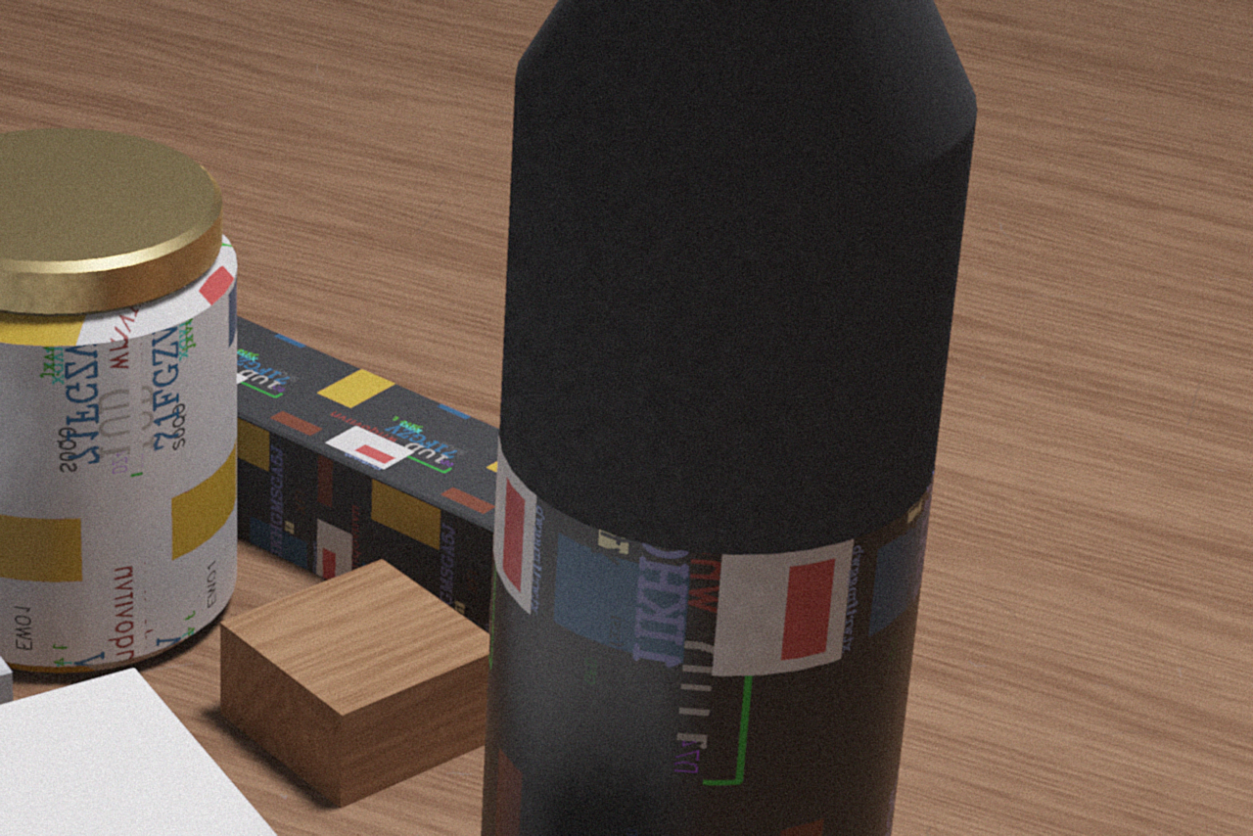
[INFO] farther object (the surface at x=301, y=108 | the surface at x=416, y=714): The surface at x=301, y=108.
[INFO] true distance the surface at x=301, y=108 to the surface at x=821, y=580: 57.7 centimetres.
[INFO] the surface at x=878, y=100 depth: 59.3 centimetres.
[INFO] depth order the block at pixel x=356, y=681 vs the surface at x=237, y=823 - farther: The block at pixel x=356, y=681.
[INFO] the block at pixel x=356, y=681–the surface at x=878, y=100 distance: 27.0 centimetres.
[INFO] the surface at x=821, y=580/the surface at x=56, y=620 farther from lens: The surface at x=56, y=620.
